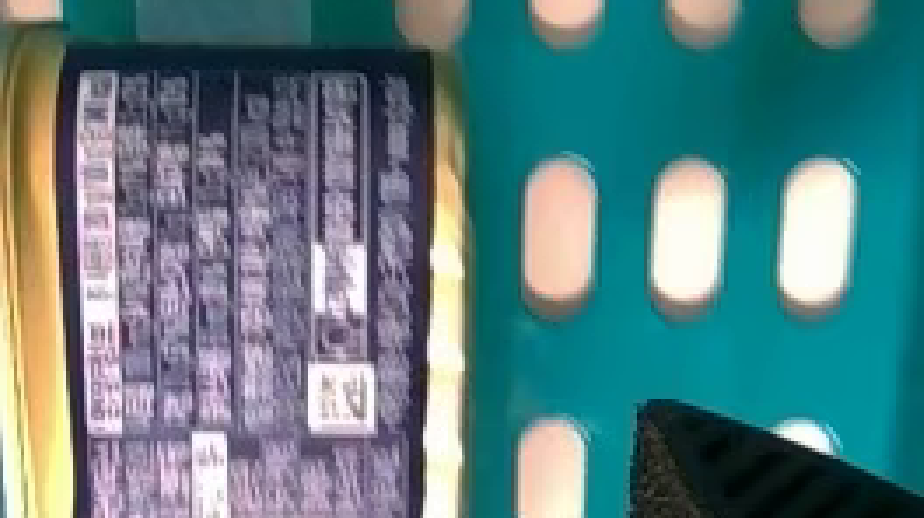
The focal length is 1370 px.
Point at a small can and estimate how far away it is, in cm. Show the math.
Location: (222, 229)
Opposite edges: (1, 430), (463, 430)
Apparent size = 463 − 1 = 462 px
True size ≈ 5.2 cm
Distance from the camera = focal length × true size / apparent size = 1370 × 5.2 / 462 = 15.4 cm
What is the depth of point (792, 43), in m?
0.187
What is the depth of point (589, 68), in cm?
19.0
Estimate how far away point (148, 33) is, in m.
0.192
